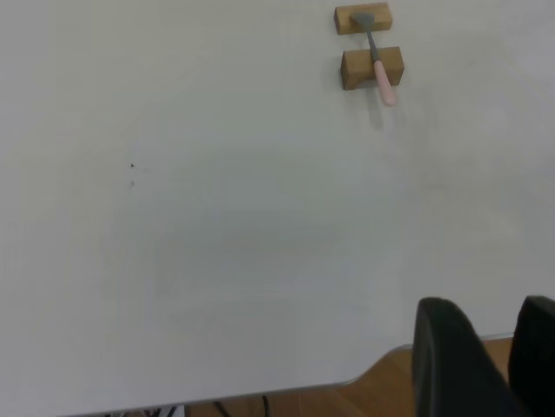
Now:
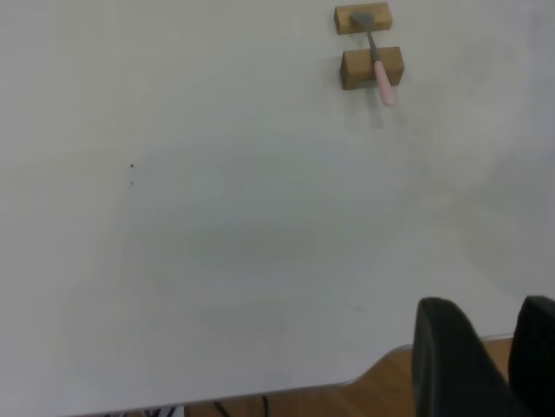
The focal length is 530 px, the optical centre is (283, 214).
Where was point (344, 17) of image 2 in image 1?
[344, 17]
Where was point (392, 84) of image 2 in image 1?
[392, 84]
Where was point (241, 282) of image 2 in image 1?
[241, 282]
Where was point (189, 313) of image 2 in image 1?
[189, 312]
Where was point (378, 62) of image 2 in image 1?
[378, 63]
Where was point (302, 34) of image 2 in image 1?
[302, 34]
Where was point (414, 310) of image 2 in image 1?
[415, 310]
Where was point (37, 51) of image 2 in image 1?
[38, 52]
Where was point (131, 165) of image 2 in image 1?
[131, 165]
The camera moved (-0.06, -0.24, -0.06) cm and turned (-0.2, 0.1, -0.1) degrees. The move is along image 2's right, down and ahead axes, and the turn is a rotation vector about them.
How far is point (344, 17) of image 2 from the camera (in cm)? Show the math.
Same point in image 1: (344, 17)
Lens distortion: small
Without the rotation = (344, 17) rotated by (0.2, -0.1, 0.1) degrees = (343, 15)
Shift in y = 15 − 17 = -2 px, too small to triangulate
Depth by eye ≈ 61.5 cm
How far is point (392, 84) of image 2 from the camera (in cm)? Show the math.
Same point in image 1: (392, 84)
Lens distortion: small
Without the rotation = (392, 84) rotated by (0.2, -0.1, 0.1) degrees = (391, 82)
Shift in y = 82 − 84 = -2 px, too small to triangulate
Depth by eye ≈ 58.3 cm
